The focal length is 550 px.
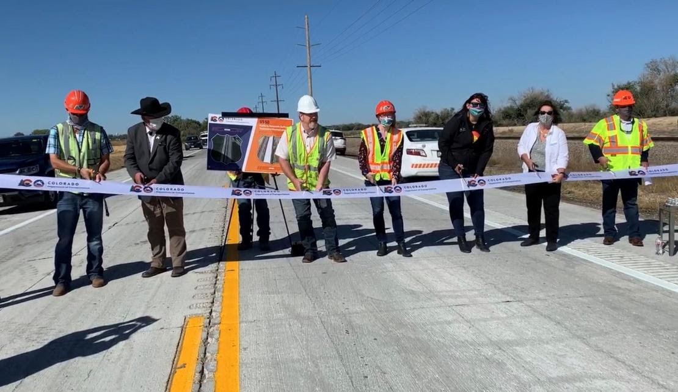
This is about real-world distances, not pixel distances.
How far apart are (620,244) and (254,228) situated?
5373 mm

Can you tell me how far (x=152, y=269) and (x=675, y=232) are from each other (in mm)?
6398

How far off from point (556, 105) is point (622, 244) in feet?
6.42

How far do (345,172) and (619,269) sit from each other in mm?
16004

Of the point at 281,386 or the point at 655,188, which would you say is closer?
the point at 281,386

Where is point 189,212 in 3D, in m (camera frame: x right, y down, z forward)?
(-3.11, 0.34, 11.48)

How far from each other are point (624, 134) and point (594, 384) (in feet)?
15.0

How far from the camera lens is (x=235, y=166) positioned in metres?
6.87

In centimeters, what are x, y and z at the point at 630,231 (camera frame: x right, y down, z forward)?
(371, 45, 702)

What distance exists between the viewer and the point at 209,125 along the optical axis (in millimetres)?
6730

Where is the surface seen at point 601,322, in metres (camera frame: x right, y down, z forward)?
(2.08, 1.00, 4.37)

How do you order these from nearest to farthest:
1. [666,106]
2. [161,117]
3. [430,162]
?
[161,117] → [430,162] → [666,106]

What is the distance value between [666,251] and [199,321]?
17.4 feet

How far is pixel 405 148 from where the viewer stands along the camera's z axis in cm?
1459

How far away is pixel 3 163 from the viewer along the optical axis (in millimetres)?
12320

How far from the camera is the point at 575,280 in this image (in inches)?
217

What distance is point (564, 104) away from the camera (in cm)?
4750

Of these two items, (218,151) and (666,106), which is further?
(666,106)

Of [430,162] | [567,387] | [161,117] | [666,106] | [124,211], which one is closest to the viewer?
[567,387]

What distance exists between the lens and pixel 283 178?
65.7 feet

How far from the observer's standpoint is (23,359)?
4.02 m

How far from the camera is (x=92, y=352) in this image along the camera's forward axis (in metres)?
4.12

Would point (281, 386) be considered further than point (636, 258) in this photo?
No
